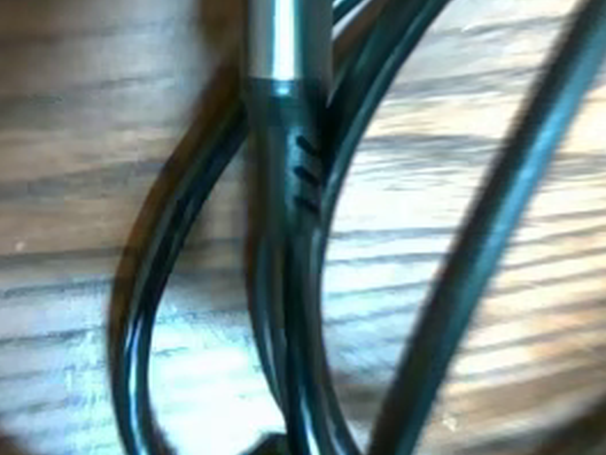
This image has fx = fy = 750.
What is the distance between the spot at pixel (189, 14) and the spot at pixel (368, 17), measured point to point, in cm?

It comes to 2.2 centimetres.

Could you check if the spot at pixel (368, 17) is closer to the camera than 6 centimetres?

No

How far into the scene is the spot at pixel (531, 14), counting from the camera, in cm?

Maybe 10.3 centimetres.

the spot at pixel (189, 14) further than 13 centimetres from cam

No

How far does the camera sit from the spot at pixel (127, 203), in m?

About 0.104 metres.

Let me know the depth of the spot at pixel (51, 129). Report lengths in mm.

It's roughly 97 millimetres from the lens.

